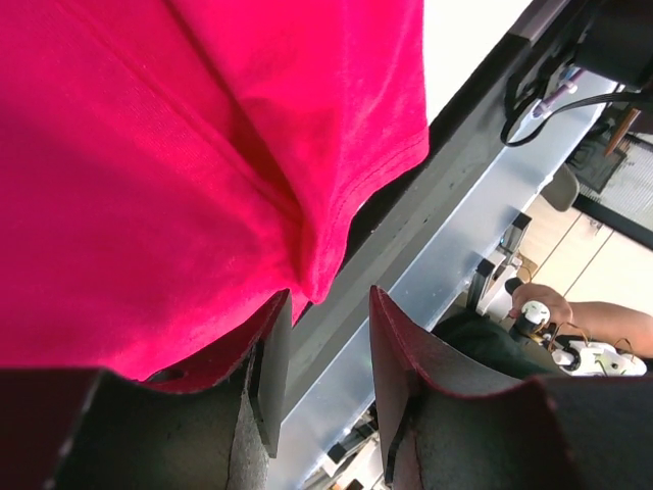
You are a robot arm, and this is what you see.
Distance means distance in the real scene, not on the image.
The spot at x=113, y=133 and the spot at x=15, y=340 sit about 0.06m from each other.
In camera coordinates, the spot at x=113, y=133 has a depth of 0.10m.
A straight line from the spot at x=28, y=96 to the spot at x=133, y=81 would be 0.02m long.
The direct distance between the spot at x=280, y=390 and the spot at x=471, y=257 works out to 0.57m.
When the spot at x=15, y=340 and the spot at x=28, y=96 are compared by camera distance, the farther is the spot at x=15, y=340.
